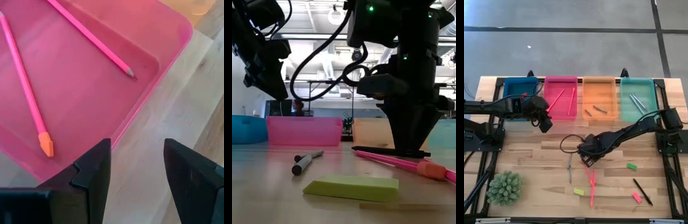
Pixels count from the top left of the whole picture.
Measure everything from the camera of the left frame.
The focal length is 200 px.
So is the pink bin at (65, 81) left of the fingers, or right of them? Left.
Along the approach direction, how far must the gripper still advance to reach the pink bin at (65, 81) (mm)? 131 millimetres.
